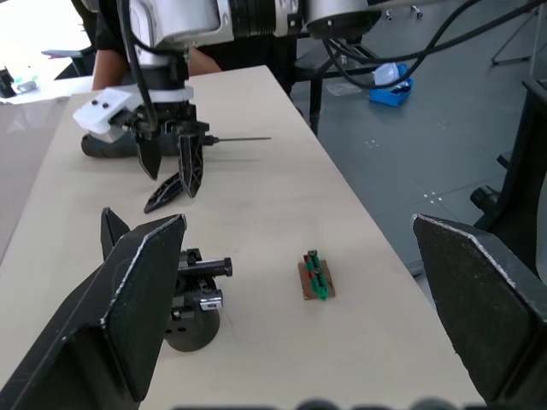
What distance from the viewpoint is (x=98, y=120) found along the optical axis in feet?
1.05

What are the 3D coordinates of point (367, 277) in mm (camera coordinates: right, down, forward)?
(88, 68, 310)

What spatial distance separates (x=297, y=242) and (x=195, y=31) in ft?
0.71

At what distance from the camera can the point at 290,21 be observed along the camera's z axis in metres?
0.30

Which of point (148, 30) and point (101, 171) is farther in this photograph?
point (101, 171)

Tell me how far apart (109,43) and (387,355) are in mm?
1009

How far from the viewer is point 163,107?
34.8 cm

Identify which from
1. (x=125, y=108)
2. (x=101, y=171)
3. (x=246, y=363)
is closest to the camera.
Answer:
(x=246, y=363)

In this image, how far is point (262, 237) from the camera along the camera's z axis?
1.164 feet

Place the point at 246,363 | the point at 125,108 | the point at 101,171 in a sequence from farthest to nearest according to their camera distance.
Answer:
the point at 101,171, the point at 125,108, the point at 246,363

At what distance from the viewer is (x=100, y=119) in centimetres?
32.2

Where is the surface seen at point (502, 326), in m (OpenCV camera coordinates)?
(0.045, 0.024, 0.064)

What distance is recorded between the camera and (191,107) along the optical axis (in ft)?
1.21

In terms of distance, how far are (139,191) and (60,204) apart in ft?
0.33

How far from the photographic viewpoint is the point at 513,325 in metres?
0.06

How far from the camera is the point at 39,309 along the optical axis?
308mm

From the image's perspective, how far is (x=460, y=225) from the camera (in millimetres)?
79

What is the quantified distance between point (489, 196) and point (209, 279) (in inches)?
22.43

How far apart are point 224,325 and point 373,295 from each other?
13.2cm

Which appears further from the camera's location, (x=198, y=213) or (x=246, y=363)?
(x=198, y=213)

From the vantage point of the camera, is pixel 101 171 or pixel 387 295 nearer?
pixel 387 295

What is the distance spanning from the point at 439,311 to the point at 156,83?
331mm

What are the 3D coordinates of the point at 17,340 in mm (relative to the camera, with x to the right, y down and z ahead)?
(-220, 118, 287)
